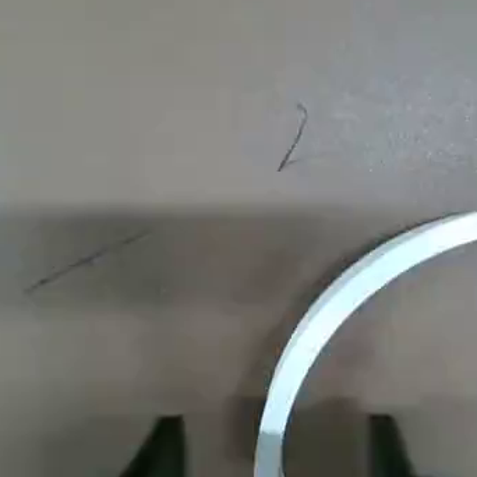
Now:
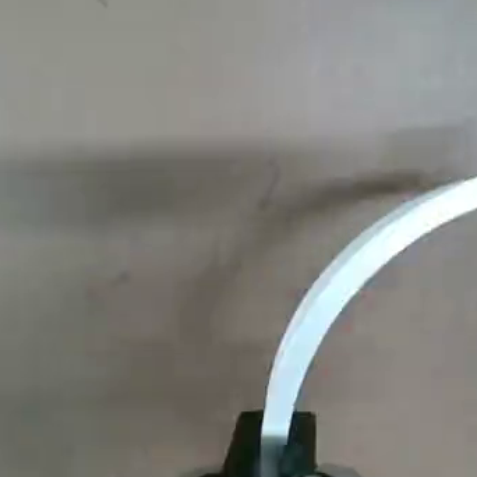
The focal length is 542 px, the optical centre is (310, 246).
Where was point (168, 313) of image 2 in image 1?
[132, 320]
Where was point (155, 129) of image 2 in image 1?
[128, 43]
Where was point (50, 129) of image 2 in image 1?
out of view
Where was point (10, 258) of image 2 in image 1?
out of view
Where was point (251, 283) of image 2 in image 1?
[259, 278]
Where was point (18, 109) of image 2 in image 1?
out of view
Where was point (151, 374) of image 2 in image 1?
[103, 415]
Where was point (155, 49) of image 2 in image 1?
out of view
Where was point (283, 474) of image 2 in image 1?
on the gripper
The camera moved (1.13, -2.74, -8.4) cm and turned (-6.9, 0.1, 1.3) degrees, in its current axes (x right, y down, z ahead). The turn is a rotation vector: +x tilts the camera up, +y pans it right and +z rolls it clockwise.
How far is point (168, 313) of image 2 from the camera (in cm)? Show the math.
Same point in image 1: (132, 320)
Lens distortion: small
Without the rotation = (132, 320) rotated by (6.9, -0.1, -1.3) degrees = (134, 258)
Disparity in y = 258 - 313 = -55 px
Pixels from centre = 258 - 246 = 12 px
Depth = (focal length · move down - pixels from centre · move ahead) / disparity = (542 · (-2.74) - 12 · (-8.4)) / (-55) = (-1485.08 - (-100.8)) / (-55) = -1384.28 / (-55) = 25.2 cm
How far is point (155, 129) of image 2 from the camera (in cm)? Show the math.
Same point in image 1: (128, 43)
Lens distortion: small
Without the rotation = (128, 43) rotated by (6.9, -0.1, -1.3) degrees = (111, -31)
Disparity in y = -31 - 129 = -160 px
Pixels from centre = -31 - 246 = -277 px
Depth = (focal length · move down - pixels from centre · move ahead) / disparity = (542 · (-2.74) - (-277) · (-8.4)) / (-160) = (-1485.08 - 2326.8) / (-160) = -3811.88 / (-160) = 23.8 cm
